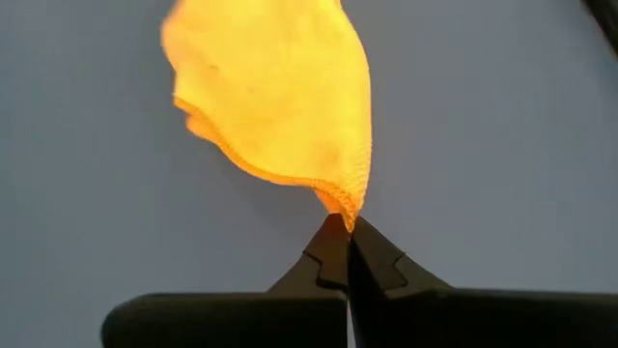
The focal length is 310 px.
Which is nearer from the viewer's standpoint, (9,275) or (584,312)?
(584,312)

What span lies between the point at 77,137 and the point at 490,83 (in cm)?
41.7

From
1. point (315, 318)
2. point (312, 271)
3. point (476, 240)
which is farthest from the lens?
point (476, 240)

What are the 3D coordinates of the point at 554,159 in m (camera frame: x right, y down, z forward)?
(0.218, -0.015, 0.275)

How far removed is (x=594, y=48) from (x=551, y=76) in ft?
0.166

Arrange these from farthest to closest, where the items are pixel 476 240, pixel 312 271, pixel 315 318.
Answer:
pixel 476 240 > pixel 312 271 > pixel 315 318

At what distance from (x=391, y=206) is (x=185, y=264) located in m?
0.190

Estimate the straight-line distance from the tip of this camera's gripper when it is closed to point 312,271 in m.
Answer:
0.045

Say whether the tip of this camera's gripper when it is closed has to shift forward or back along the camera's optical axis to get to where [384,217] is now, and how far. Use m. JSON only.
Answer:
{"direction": "forward", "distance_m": 0.166}

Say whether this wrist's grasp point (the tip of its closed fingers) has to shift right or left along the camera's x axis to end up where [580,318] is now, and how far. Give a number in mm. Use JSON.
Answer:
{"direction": "right", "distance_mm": 20}

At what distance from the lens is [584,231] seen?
258 millimetres

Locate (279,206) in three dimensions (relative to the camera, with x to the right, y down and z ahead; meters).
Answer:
(-0.028, 0.028, 0.284)

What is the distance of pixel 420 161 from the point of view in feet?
0.933

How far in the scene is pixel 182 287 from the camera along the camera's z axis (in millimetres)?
272

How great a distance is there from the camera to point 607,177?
267mm

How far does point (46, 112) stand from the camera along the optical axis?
330mm

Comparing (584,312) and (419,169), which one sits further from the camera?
(419,169)

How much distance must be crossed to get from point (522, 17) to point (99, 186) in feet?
1.486

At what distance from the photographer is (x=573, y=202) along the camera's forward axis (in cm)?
26.4

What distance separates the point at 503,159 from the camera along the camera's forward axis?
278 mm

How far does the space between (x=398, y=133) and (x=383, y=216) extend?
0.259 ft

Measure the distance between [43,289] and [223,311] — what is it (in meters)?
0.353

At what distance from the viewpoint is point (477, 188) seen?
0.900 feet

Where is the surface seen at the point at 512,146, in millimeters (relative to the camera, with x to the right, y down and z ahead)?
(183, -27, 281)

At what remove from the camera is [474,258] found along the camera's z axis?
259 mm

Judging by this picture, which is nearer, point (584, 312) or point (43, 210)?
point (584, 312)

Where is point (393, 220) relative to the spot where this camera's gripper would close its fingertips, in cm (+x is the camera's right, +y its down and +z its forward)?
(6.3, 2.1, 16.5)
